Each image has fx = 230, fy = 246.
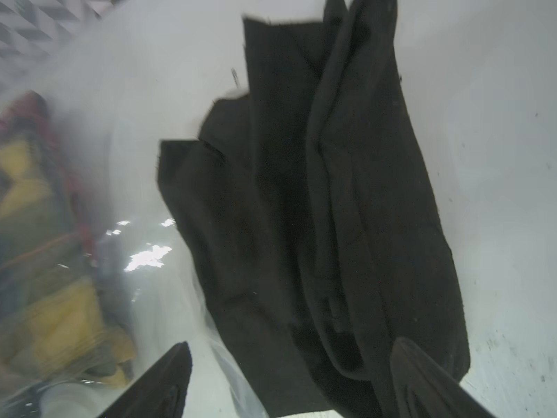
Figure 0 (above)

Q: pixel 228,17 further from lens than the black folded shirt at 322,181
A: yep
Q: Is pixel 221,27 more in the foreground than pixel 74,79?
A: yep
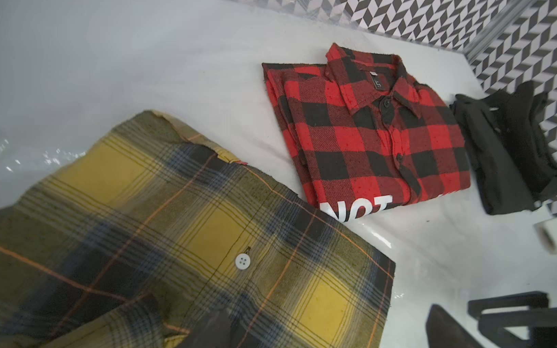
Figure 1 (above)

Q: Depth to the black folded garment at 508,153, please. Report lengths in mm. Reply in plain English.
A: The distance from the camera to the black folded garment at 508,153 is 374 mm.
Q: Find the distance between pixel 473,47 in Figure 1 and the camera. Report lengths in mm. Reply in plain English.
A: The estimated depth of pixel 473,47 in Figure 1 from the camera is 572 mm.
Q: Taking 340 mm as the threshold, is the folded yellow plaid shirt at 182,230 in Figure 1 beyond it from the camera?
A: nope
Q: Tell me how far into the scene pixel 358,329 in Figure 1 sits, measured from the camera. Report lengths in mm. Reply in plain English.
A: Pixel 358,329 in Figure 1 has a depth from the camera of 200 mm.
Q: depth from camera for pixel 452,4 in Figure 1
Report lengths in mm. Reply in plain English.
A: The camera is separated from pixel 452,4 in Figure 1 by 460 mm.
